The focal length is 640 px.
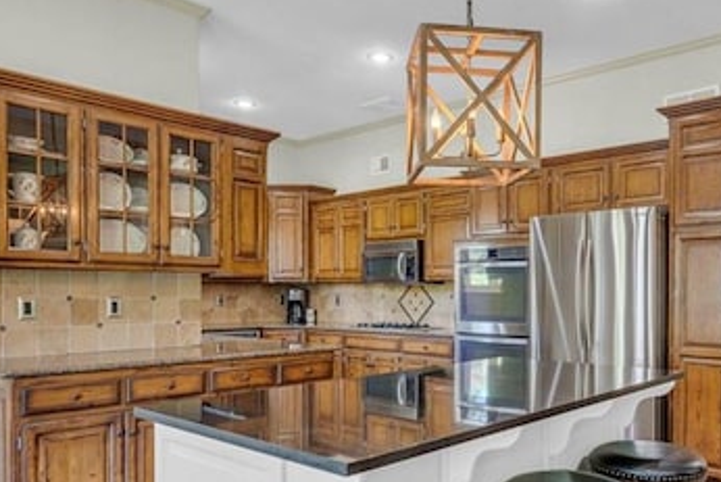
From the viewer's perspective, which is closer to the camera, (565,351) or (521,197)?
(565,351)

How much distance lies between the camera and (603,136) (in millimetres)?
4873

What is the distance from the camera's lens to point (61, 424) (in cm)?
300

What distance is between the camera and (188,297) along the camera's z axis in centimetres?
414

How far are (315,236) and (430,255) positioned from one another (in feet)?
5.45

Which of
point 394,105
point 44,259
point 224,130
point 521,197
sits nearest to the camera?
point 44,259

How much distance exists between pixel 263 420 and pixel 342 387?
0.57 meters

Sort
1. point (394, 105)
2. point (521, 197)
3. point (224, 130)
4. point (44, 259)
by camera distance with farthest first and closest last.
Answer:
point (394, 105)
point (521, 197)
point (224, 130)
point (44, 259)

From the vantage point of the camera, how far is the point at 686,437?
12.1 feet

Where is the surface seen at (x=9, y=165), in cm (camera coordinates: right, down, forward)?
(-167, -34, 335)

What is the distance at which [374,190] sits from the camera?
6306 mm

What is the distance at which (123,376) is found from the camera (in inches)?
126

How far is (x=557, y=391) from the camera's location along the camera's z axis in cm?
200

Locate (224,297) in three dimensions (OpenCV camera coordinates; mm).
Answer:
(-1385, 614, 6797)

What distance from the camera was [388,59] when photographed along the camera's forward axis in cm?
502

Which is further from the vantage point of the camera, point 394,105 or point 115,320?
point 394,105

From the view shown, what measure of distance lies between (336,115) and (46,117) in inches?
139

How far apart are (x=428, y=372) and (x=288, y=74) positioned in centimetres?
350

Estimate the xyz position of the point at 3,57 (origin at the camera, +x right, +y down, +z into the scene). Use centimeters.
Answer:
(-181, -92, 362)

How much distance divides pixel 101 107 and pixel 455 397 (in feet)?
8.45

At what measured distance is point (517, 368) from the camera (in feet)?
8.71

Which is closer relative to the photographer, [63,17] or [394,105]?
[63,17]

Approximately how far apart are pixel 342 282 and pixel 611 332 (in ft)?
11.5
